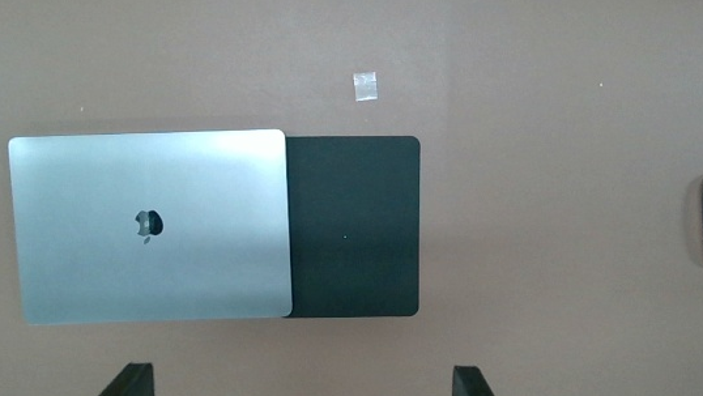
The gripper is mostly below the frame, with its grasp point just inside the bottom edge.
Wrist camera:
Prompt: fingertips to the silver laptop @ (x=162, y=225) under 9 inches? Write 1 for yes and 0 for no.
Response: 0

